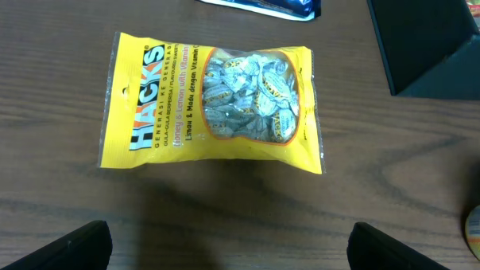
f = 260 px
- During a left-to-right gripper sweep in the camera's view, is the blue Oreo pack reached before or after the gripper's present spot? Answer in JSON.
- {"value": "after"}
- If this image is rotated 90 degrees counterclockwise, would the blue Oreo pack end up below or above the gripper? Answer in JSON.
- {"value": "above"}
